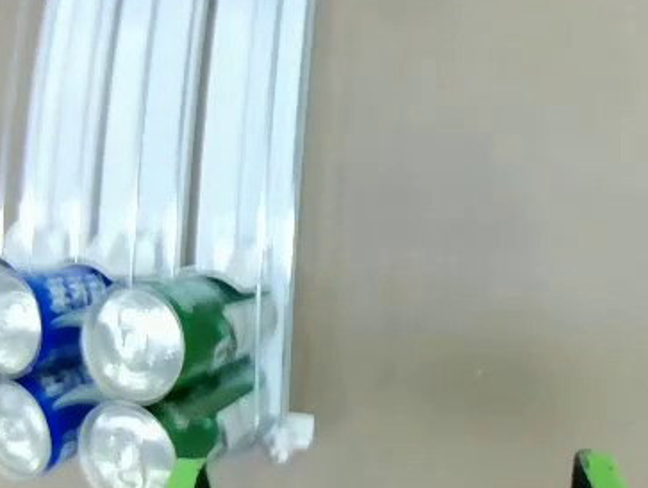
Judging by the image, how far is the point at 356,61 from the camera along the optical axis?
390 millimetres

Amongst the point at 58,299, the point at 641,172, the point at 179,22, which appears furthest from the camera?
the point at 179,22

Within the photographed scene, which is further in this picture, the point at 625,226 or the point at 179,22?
the point at 179,22

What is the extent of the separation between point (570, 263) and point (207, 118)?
0.24 meters

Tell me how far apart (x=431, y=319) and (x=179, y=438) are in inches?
6.69

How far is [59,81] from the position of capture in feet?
1.44

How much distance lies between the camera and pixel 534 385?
364mm

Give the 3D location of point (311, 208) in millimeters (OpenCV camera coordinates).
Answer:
(-8, -22, 396)

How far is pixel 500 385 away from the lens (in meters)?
0.37

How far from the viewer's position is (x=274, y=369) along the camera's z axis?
0.39m

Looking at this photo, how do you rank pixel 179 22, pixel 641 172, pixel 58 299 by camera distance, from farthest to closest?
1. pixel 179 22
2. pixel 641 172
3. pixel 58 299

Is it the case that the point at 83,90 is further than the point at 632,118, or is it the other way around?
the point at 83,90

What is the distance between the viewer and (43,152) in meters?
0.44

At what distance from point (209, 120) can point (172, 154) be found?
33 mm

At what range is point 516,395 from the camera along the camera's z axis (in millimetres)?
367

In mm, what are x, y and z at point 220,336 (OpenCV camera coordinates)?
(-49, 43, 303)

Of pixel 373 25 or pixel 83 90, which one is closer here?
pixel 373 25

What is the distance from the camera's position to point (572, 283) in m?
0.36

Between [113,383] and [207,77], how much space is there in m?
0.22

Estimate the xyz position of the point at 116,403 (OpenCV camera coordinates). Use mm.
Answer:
(-93, 69, 274)

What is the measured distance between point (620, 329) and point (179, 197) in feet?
0.93

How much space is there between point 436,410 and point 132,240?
0.22 meters

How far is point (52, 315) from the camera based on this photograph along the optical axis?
29.5 cm
